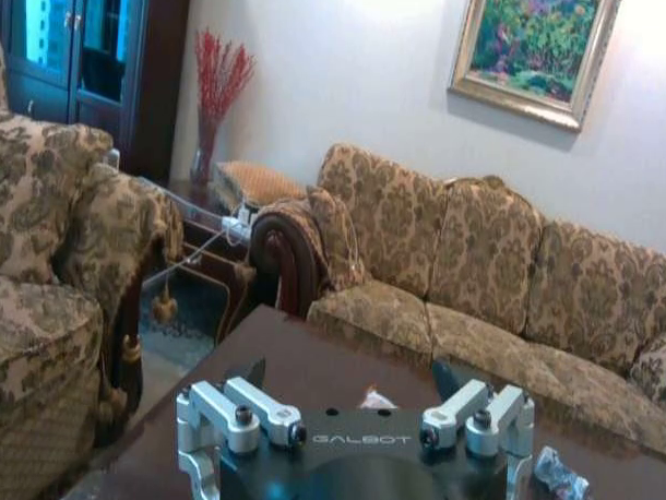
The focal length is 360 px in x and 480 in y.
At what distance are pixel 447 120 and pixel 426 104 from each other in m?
0.151

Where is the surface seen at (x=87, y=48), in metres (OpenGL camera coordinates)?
(-1.531, 0.942, -2.186)

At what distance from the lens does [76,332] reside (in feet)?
2.876

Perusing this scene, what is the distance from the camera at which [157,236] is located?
1.103 meters

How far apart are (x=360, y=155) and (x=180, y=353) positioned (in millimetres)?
1250

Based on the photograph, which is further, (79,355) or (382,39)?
(382,39)

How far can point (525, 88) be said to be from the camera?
212.9 cm

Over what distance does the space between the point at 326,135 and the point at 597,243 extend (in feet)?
5.315

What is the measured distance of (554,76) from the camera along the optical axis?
2084 mm

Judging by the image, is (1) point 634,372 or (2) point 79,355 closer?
(2) point 79,355

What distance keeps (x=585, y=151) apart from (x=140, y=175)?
2744 millimetres

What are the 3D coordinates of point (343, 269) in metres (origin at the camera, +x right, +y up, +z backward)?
(0.046, -0.067, -1.667)

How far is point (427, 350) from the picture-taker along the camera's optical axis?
1450 mm

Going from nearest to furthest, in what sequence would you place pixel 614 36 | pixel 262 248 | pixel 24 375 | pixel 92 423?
pixel 24 375 → pixel 92 423 → pixel 262 248 → pixel 614 36

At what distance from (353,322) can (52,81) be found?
2.256 metres

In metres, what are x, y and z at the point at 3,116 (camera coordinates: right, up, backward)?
(-1.020, 0.311, -1.086)

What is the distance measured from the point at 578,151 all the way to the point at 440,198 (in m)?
0.886

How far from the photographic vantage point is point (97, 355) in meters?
0.989

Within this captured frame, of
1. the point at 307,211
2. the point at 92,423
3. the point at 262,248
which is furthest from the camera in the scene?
the point at 307,211

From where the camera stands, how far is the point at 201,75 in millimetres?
2235

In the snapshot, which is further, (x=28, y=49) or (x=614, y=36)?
(x=28, y=49)

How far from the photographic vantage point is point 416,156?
2278mm

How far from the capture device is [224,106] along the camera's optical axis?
233.6 centimetres
